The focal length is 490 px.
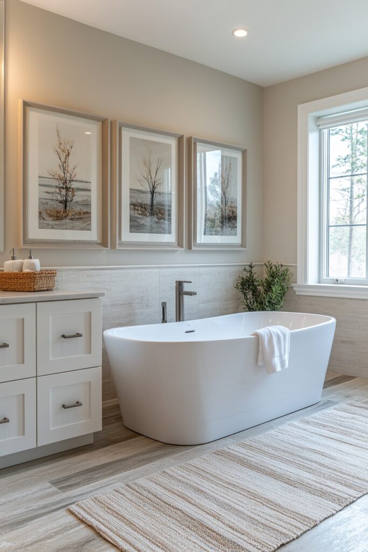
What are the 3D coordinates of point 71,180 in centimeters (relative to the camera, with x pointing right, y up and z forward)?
(-73, 62, 322)

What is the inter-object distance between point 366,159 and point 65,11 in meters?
2.58

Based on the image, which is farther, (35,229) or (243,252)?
(243,252)

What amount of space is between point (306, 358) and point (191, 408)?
99cm

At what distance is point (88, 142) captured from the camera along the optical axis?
3.31m

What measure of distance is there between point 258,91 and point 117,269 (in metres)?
2.35

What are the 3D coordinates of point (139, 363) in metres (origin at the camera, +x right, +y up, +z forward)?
(-0.24, -0.47, 2.64)

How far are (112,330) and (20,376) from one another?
71 centimetres

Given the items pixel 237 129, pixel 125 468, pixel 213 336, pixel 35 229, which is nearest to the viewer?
pixel 125 468

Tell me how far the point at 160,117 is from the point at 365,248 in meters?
2.01

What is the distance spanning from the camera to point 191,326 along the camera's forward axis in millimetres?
3594

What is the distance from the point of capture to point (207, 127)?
162 inches

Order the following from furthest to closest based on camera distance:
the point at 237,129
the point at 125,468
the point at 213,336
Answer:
the point at 237,129
the point at 213,336
the point at 125,468

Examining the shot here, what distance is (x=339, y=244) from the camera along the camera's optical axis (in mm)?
4332

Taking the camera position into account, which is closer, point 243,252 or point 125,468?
point 125,468

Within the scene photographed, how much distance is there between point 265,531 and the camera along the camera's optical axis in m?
1.83

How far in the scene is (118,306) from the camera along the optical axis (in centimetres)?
348

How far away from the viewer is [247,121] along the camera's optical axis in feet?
14.8

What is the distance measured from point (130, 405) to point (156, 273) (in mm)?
1167

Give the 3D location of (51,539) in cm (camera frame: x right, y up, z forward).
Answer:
(-48, -96, 178)

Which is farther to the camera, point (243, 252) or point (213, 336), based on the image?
point (243, 252)

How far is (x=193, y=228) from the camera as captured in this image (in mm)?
3971

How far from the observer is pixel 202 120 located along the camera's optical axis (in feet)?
13.4
